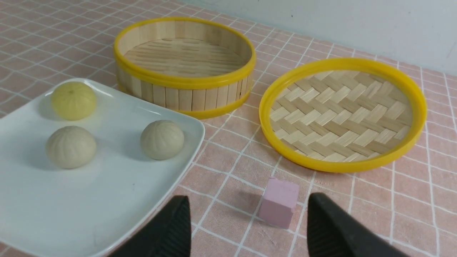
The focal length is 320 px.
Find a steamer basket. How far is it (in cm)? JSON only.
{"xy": [184, 57], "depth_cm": 56.8}
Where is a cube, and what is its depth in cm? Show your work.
Location: (278, 204)
Endpoints: (272, 224), (285, 181)
Size in pixels = sqrt((285 - 272)**2 + (224 - 181)**2) = 45 px
True size ~ 4.8 cm
Depth = focal length * true size / size in pixels = 320 * 4.8 / 45 = 34.1 cm
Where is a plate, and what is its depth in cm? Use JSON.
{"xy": [73, 211], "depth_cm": 33.1}
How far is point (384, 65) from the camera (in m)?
0.492
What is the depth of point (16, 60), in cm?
55.2
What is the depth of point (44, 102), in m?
0.445
